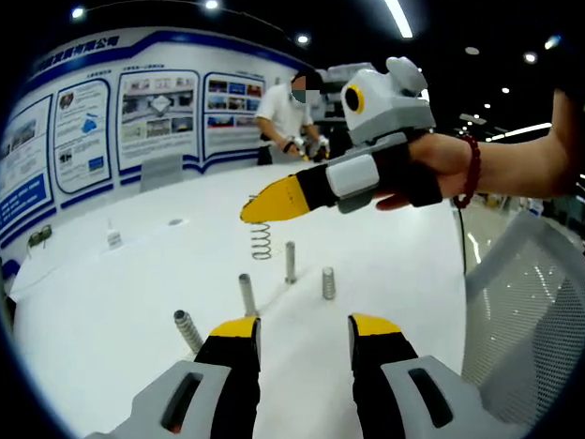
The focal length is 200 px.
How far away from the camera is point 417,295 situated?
0.220 m

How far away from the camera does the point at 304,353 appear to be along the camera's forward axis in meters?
0.160

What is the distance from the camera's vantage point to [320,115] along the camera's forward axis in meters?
2.398

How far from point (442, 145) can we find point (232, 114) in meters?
2.607

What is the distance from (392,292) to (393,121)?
214 mm

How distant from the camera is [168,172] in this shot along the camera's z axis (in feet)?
4.728

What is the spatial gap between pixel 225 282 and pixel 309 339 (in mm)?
141

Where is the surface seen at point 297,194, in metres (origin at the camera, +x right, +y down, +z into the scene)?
(0.003, -0.016, 0.127)

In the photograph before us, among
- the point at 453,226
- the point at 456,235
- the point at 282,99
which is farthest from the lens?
the point at 282,99

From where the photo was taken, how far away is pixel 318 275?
10.87 inches

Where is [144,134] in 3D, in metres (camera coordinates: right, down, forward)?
(-1.512, -0.870, 1.473)

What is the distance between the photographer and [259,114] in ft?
4.303

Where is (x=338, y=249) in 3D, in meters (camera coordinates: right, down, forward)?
(0.081, 0.054, 0.340)

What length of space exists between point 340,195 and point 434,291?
0.759 feet

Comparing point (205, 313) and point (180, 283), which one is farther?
point (180, 283)

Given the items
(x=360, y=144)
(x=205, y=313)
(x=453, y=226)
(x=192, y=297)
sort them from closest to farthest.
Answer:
(x=360, y=144), (x=205, y=313), (x=192, y=297), (x=453, y=226)

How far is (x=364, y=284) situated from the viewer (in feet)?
0.825

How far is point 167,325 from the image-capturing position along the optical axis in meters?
0.173

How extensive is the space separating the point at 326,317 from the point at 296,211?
0.140 m

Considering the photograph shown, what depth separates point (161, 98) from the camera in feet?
4.766

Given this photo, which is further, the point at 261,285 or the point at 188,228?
the point at 188,228

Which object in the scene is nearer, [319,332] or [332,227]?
[319,332]

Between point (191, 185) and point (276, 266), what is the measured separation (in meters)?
0.775
